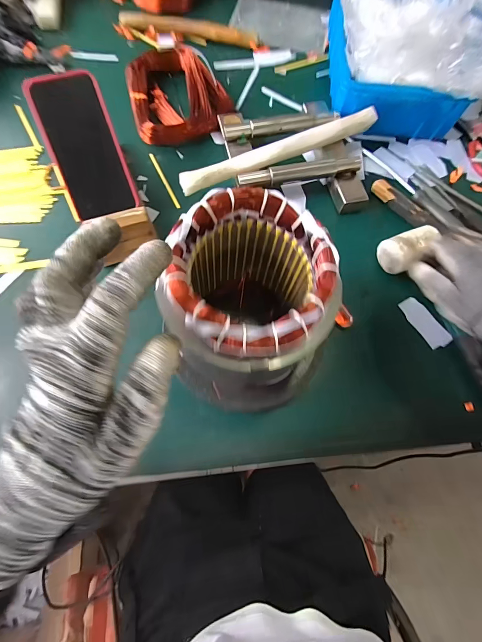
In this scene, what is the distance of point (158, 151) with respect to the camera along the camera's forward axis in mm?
491

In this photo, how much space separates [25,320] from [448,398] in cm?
45.1

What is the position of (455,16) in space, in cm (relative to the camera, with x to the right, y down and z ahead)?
(30.2, -42.8, 44.6)

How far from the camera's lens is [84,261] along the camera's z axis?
0.552 ft

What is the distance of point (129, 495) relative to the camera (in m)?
0.700

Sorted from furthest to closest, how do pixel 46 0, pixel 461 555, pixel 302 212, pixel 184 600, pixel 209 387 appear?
pixel 461 555
pixel 46 0
pixel 184 600
pixel 209 387
pixel 302 212

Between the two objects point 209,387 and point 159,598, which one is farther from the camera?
point 159,598

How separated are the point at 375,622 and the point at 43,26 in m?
1.084

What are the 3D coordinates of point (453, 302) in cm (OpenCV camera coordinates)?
(18.9, -1.6, 28.2)

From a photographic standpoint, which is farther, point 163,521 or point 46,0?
point 46,0

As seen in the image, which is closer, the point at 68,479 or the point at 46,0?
the point at 68,479

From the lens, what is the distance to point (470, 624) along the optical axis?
0.914 m

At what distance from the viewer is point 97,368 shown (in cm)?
15.1

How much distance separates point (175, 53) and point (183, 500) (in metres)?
0.700

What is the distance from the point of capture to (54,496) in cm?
14.8

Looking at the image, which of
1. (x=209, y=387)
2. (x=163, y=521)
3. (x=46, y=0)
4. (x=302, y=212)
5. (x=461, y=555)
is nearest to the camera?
(x=302, y=212)

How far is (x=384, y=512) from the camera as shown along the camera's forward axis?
3.063 ft

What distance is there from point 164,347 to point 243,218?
0.173 metres

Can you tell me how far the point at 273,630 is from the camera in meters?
0.326

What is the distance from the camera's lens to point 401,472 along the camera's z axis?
97.5 centimetres

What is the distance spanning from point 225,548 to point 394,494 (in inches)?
28.82

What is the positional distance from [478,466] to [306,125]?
1.008 m

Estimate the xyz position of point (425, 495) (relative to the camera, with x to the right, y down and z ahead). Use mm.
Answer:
(563, 533, 964)
